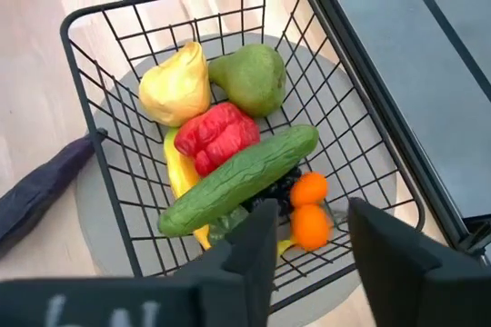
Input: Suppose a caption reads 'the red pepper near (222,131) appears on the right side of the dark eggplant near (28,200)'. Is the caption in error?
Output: No.
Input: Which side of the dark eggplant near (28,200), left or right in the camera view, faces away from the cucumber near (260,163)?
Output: Left.
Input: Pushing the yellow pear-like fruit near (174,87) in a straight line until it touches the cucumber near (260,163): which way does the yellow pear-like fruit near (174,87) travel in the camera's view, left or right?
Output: Right.
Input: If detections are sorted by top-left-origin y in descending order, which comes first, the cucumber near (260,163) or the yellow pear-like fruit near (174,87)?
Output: The cucumber.
